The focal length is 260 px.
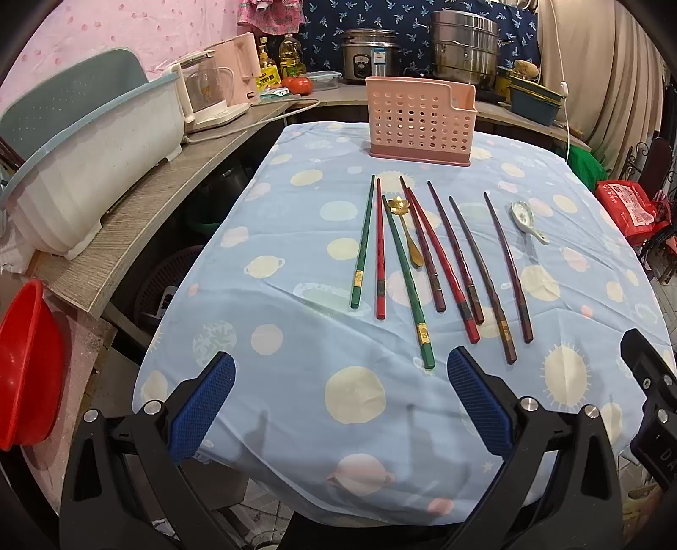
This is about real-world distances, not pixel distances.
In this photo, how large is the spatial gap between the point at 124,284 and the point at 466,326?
27.65 inches

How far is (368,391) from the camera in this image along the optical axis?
0.602ft

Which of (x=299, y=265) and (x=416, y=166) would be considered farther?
(x=416, y=166)

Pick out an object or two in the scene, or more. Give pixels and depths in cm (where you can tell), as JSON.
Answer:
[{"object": "pink perforated utensil holder", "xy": [419, 121], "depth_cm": 36.2}, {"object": "dish rack", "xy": [85, 152]}, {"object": "red basin", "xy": [26, 368]}, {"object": "gold spoon", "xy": [408, 231], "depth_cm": 29.6}, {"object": "white ceramic spoon", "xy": [527, 220], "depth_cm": 29.1}]

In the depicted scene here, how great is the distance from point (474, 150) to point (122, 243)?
0.632m

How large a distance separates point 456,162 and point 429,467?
0.450 metres

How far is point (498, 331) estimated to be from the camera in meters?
0.200

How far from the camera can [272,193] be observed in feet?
1.258

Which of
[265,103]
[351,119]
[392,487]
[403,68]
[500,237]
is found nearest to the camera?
[392,487]

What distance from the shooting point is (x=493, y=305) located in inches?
8.54

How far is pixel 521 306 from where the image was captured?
8.21 inches

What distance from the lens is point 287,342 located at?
0.714ft

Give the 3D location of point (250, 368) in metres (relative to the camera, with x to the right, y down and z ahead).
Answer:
(-0.075, 0.080, 0.204)

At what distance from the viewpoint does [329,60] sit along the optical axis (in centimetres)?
101.6

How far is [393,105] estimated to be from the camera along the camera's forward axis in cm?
35.5

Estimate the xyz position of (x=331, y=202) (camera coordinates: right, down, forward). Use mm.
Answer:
(-10, -98, 347)

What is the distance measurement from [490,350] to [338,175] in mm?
331

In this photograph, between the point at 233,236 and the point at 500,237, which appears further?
the point at 233,236
